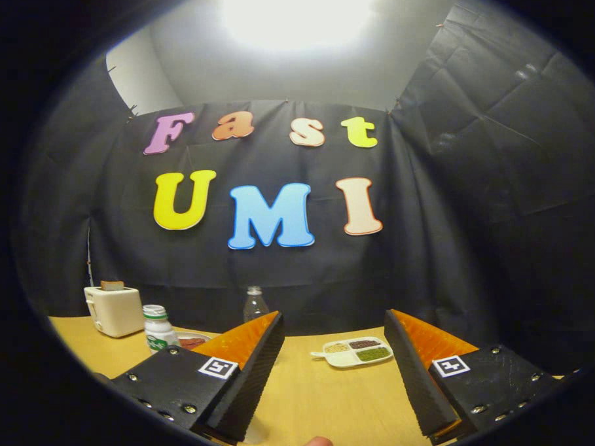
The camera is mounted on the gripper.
[INFO] which nearer the spot at pixel (324, 189) or the white divided tray at (352, 353): the white divided tray at (352, 353)
[INFO] measured depth of the spot at pixel (340, 151): 100.9 centimeters
[INFO] nearer of the spot at pixel (396, 180) and the spot at pixel (306, 102): the spot at pixel (396, 180)
[INFO] camera depth of the spot at pixel (270, 142): 99.5 centimeters
[INFO] the spot at pixel (389, 136) camera distance: 102.8 centimeters
[INFO] point-to-point distance the white divided tray at (352, 353)–the spot at pixel (324, 189): 74.3 centimeters
